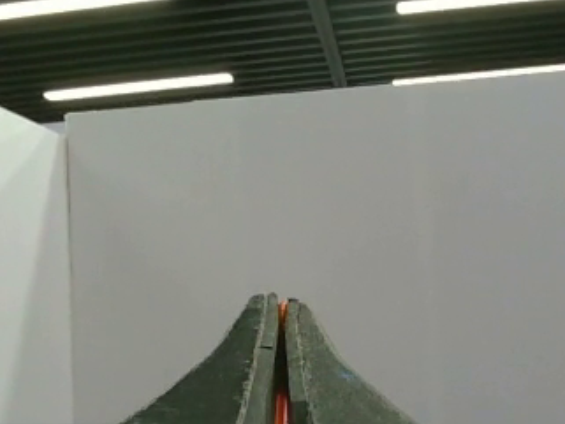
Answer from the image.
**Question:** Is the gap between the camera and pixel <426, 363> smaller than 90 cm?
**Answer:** yes

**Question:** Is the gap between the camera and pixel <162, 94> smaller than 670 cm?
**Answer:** yes

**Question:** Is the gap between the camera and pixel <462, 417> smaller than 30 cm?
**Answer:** no

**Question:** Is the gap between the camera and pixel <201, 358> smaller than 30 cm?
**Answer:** no

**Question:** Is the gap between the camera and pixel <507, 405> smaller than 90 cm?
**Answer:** yes

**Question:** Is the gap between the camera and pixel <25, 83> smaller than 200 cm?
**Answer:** no

